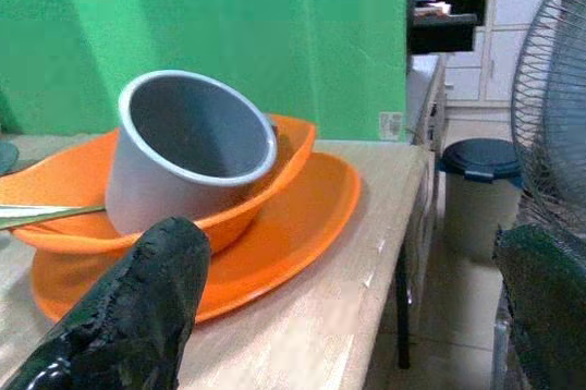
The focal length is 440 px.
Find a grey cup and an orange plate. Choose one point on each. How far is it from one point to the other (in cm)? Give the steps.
Grey cup: pixel (196, 142), depth ≈ 27.3 cm
Orange plate: pixel (300, 222), depth ≈ 28.6 cm
Gap in the image plane ≈ 8.1 cm
Depth gap = 28.6 − 27.3 = 1.3 cm
Total distance = √(gap in the image plane² + depth gap²) = √(8.1² + 1.3²) = 8.2 cm
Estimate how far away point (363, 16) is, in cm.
36.0
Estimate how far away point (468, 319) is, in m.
0.967
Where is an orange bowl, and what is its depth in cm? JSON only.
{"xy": [70, 179], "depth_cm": 30.2}
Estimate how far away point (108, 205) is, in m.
0.251
